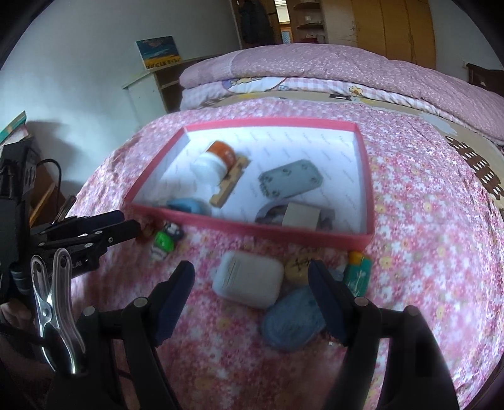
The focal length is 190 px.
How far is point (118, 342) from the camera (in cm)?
13.4
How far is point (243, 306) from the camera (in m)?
0.147
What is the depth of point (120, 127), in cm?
116.9
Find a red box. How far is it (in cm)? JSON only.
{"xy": [367, 183], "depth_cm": 16.4}
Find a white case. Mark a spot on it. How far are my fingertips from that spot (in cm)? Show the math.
Where the fingertips would meet: at (254, 265), depth ≈ 12.9 cm
White case: at (248, 279), depth ≈ 14.4 cm
Forward = object depth - fingertip depth = 14.4 - 12.9 = 1.5 cm
Right of the fingertips ≈ -0.4 cm
Down from the fingertips ≈ 1.6 cm
Straight-line distance = √(forward² + right² + down²) = √(1.5² + (-0.4)² + 1.6²) = 2.2 cm
